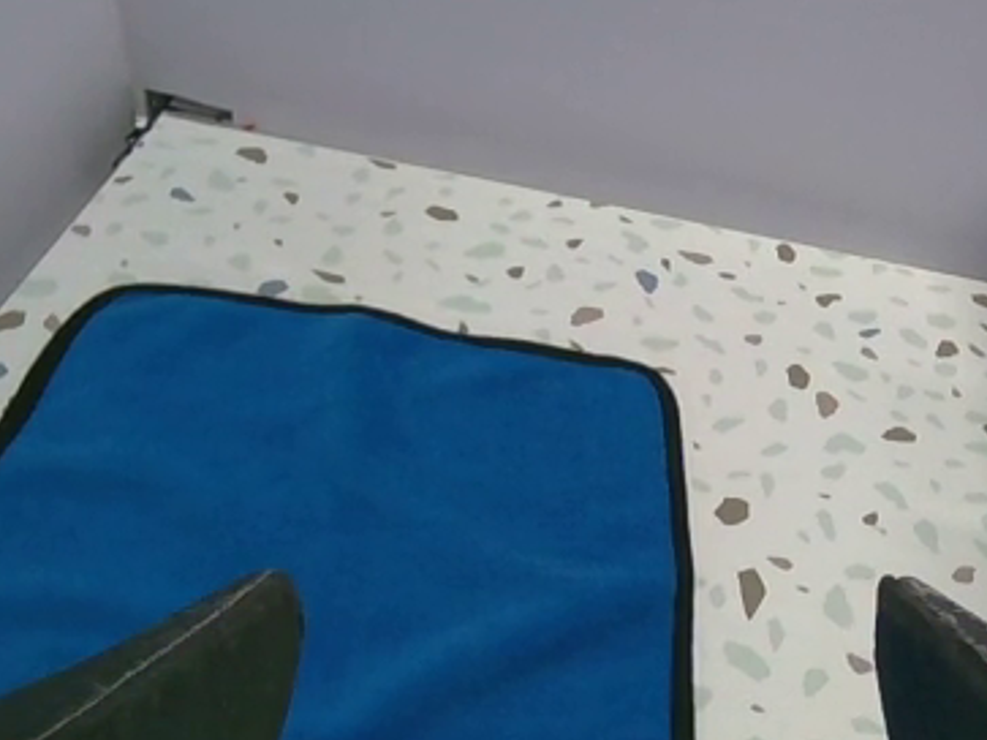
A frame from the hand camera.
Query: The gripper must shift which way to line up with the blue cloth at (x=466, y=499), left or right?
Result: left
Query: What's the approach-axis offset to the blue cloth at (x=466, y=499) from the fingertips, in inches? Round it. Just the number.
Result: 8
